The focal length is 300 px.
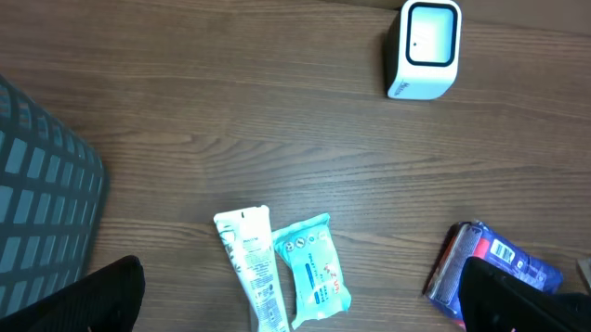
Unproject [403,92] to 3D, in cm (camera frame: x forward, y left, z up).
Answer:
(45.6, -16.4, 11.2)

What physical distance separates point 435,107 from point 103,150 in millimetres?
498

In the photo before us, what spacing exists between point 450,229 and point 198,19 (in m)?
0.499

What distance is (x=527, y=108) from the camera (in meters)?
0.494

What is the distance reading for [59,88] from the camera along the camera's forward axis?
1.406ft

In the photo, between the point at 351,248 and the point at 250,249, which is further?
the point at 351,248

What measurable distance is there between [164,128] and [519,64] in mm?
591

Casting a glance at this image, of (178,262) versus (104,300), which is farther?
(178,262)

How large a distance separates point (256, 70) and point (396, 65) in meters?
0.207

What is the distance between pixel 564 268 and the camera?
1.446ft

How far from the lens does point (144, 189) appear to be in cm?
40.9

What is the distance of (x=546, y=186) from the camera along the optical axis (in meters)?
0.467

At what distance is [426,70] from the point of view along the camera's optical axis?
41.7cm

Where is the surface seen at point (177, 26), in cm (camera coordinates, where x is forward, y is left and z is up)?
(46.6, 18.4, 21.7)

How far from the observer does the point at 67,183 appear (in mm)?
291

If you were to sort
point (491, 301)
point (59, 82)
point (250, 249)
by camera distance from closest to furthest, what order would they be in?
point (491, 301) → point (250, 249) → point (59, 82)

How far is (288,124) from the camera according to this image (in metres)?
0.449

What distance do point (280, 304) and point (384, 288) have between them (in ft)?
0.480

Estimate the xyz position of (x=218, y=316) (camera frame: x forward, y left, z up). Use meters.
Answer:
(0.384, 0.098, -0.193)

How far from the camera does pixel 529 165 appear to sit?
47.2 centimetres

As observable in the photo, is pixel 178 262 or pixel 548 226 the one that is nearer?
pixel 178 262

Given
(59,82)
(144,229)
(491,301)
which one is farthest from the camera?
(59,82)

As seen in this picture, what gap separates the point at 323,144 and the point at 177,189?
0.712 feet
